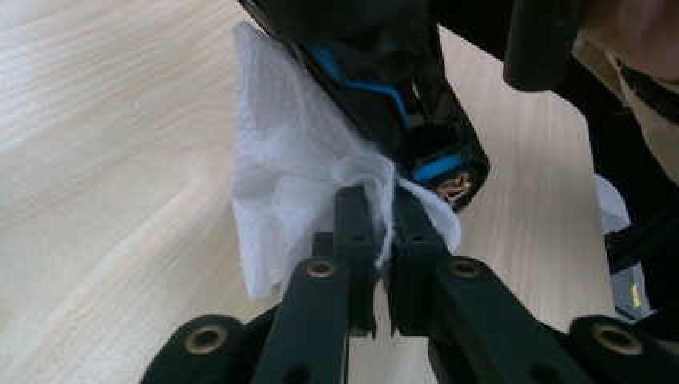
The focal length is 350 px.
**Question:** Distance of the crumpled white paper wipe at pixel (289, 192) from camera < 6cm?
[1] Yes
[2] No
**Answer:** 2

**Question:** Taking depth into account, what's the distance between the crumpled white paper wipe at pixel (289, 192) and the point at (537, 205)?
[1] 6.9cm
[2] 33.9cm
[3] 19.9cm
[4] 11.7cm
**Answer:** 3

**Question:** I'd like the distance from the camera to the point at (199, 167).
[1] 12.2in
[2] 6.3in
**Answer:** 2

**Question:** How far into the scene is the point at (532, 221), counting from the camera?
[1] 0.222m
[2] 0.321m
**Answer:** 1

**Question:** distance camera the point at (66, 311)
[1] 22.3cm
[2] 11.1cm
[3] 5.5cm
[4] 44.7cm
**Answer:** 2

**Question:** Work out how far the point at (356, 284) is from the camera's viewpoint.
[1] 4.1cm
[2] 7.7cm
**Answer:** 2

